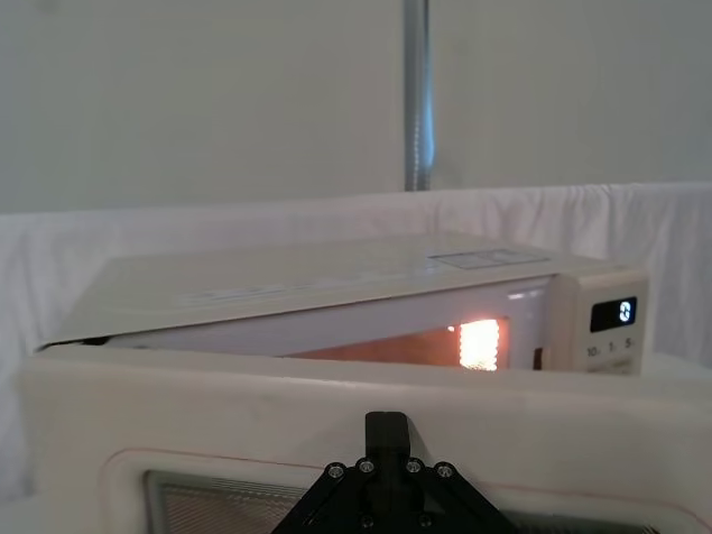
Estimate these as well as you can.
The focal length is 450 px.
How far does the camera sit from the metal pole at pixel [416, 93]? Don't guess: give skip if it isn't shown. 894 mm or so.
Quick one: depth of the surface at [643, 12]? It's 1032 mm away.
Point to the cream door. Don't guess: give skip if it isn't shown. [221, 412]
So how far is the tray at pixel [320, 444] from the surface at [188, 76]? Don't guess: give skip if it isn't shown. skip
